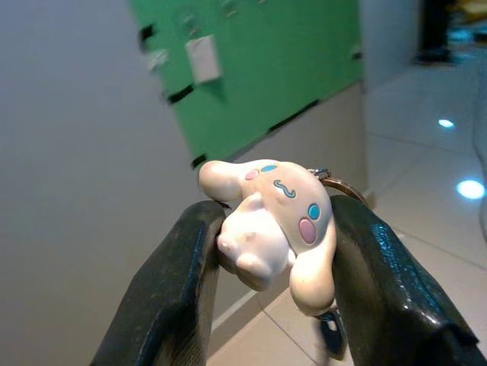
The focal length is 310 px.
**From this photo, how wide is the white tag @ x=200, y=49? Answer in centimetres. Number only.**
5.4

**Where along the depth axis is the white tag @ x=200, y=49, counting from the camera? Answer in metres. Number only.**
0.591

